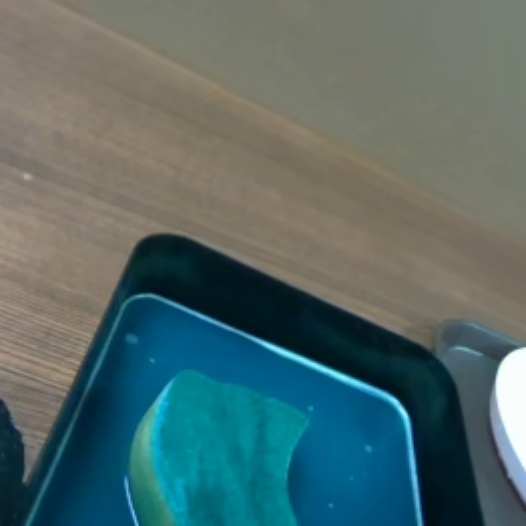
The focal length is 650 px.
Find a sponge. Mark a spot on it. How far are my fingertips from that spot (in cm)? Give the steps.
Where the fingertips would meet: at (340, 433), depth: about 9.5 cm
Sponge: at (217, 432), depth: about 26.1 cm
Forward = object depth - fingertip depth = 26.1 - 9.5 = 16.6 cm
Right of the fingertips: about -5.1 cm
Down from the fingertips: about 5.8 cm
Straight-line distance = sqrt(forward^2 + right^2 + down^2) = sqrt(16.6^2 + (-5.1)^2 + 5.8^2) = 18.3 cm
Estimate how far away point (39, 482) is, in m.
0.237
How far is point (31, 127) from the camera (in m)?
0.402
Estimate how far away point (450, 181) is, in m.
0.680
